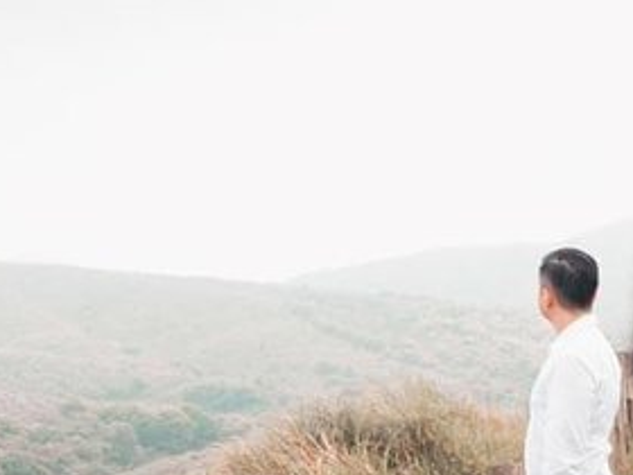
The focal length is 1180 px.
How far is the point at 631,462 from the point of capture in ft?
37.4

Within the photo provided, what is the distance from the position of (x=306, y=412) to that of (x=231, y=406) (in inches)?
1324

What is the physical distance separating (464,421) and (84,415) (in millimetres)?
29707

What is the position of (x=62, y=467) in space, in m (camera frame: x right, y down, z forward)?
(-7.00, 6.33, 32.42)

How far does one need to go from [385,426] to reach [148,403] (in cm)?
3311

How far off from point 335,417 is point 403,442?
95 cm

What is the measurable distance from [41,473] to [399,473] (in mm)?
24565

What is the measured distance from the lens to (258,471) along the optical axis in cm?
933

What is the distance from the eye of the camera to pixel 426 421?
10.1 metres

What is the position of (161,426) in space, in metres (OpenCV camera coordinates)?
(-4.84, 5.91, 36.81)

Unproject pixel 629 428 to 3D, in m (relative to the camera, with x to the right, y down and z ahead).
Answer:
(3.12, 1.91, 11.77)

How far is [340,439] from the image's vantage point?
10.1m

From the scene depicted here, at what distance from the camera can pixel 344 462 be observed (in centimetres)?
876

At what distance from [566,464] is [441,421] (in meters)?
5.22

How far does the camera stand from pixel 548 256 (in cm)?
528

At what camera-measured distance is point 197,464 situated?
35.9 feet

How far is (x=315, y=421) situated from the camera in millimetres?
10667

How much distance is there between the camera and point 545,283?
5246mm
